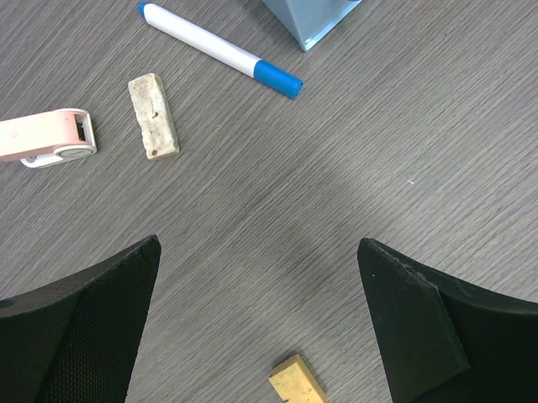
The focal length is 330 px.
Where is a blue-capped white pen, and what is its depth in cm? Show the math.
Location: (155, 16)
Edges: (214, 57), (223, 39)
Apparent size = sqrt((223 - 214)**2 + (57 - 39)**2) = 20 px
Physical size ~ 1.2 cm
Distance from the camera = focal length * physical size / apparent size = 330 * 1.2 / 20 = 19.8 cm
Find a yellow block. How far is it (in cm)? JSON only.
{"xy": [292, 379], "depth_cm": 19.8}
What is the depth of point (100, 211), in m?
0.23
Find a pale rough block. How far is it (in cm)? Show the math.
Location: (160, 138)
Edges: (143, 77), (164, 157)
Apparent size = sqrt((164 - 143)**2 + (157 - 77)**2) = 83 px
Physical size ~ 5.5 cm
Distance from the camera = focal length * physical size / apparent size = 330 * 5.5 / 83 = 21.9 cm
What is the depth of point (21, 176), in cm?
24.7
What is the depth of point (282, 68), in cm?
20.8
